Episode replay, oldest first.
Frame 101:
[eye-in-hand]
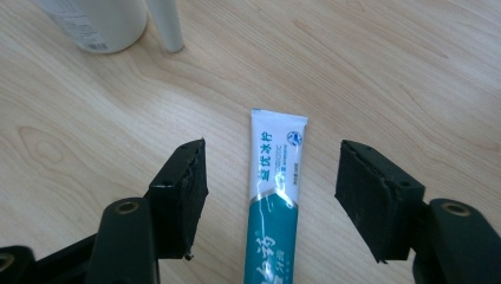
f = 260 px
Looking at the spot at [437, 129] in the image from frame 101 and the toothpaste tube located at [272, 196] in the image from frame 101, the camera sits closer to the toothpaste tube located at [272, 196] in the image from frame 101.
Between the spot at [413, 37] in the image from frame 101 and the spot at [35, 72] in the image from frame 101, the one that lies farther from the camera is the spot at [413, 37] in the image from frame 101.
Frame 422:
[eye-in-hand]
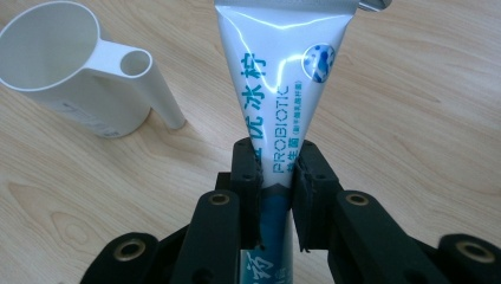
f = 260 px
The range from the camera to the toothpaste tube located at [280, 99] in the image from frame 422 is 7.9 cm.
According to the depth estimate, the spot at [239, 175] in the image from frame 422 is 7.7 cm from the camera.
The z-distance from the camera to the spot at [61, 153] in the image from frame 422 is 25.2 cm.
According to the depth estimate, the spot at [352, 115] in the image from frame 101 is 22.2 cm from the camera.
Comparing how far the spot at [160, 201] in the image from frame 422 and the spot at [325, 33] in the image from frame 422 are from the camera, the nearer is the spot at [325, 33] in the image from frame 422.
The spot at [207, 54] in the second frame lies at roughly 28.3 cm from the camera.
